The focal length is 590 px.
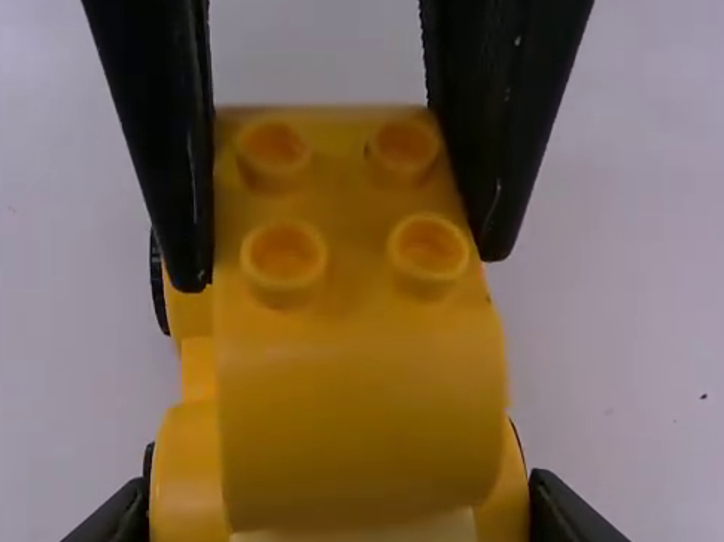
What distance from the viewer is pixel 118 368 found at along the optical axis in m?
0.118

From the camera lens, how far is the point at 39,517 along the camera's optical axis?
0.102 m

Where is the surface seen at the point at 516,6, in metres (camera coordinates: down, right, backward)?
(-0.028, 0.016, -0.063)

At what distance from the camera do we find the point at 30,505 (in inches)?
4.05

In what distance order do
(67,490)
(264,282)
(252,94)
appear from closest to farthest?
1. (264,282)
2. (67,490)
3. (252,94)

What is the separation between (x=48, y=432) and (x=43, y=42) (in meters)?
0.118

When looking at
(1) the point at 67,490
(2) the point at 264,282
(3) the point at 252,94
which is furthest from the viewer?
(3) the point at 252,94

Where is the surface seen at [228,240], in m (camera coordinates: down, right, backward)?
(-0.004, -0.017, -0.074)

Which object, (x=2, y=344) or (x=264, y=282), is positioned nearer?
(x=264, y=282)

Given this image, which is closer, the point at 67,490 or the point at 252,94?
the point at 67,490

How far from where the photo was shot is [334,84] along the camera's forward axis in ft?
0.549

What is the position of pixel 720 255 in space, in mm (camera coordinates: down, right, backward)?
(-4, 88, -147)

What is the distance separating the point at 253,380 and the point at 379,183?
0.103 ft

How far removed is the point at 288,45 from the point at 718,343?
0.138m

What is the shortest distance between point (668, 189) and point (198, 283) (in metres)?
0.131

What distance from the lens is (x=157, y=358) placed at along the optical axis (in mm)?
120

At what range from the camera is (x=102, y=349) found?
0.120m

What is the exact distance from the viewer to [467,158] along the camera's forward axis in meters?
0.079

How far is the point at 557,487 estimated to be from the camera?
83mm

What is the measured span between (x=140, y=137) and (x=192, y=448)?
0.043 m

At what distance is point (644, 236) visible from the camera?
148 millimetres

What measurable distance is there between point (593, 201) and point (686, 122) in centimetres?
4.5

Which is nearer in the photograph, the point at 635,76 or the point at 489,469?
the point at 489,469
